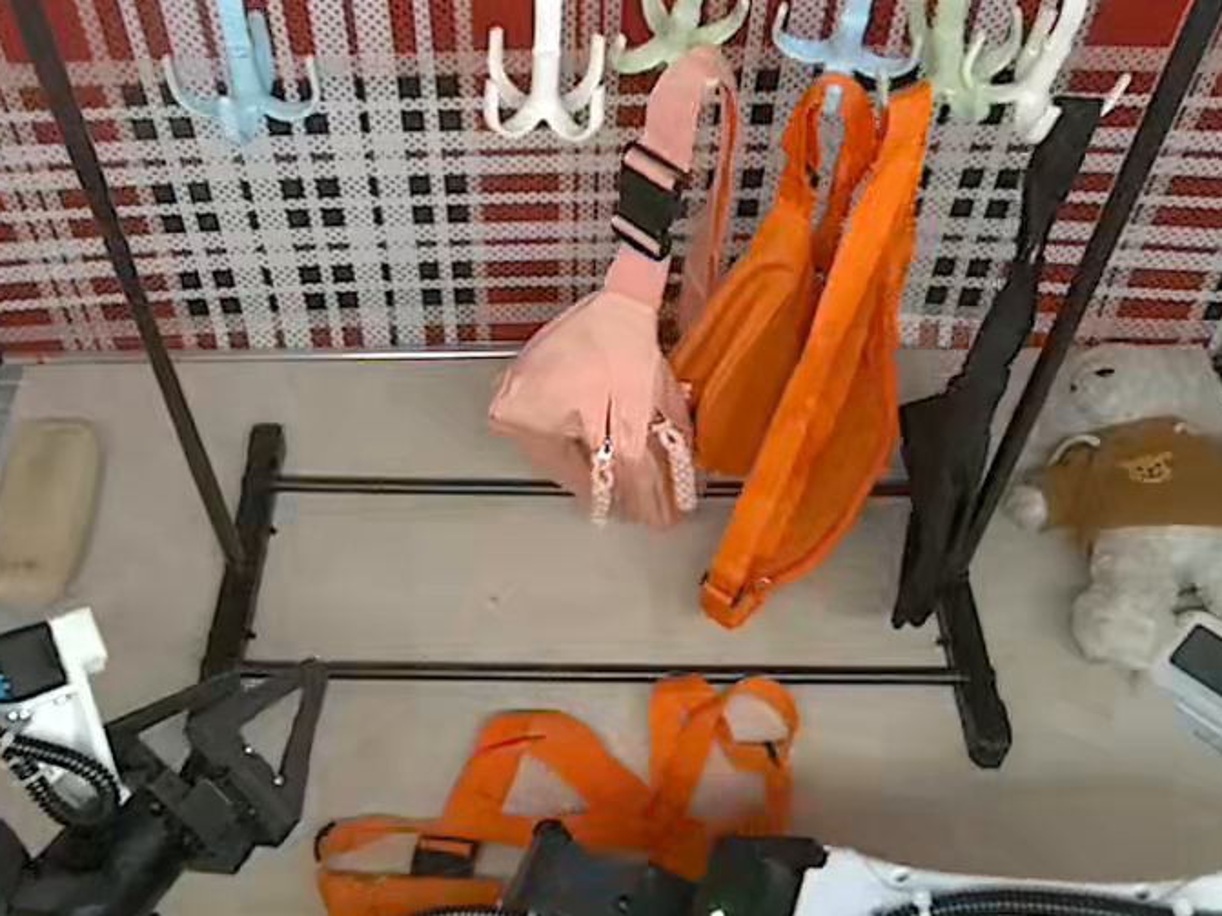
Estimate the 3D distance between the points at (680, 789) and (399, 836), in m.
0.203
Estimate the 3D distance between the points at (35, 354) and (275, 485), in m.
0.313
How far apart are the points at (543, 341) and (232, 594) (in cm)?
36.4
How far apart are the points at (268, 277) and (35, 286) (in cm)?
21.1
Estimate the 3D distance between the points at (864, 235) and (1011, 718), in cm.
41.3
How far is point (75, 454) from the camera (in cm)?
112.4
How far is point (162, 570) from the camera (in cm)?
107.7
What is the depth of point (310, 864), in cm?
90.9
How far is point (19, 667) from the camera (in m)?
0.604
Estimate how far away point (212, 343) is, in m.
1.281
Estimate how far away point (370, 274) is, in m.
1.233
